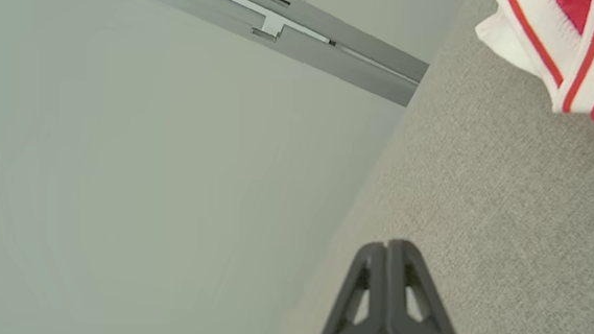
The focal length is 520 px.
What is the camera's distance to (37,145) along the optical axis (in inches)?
25.27

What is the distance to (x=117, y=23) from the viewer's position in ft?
1.946

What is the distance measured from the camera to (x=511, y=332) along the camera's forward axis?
195 millimetres

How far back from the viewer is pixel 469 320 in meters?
0.225

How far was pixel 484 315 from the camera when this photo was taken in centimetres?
21.5

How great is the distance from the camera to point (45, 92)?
0.612 metres

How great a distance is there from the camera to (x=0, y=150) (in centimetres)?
63.7

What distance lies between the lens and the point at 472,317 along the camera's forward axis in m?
0.224
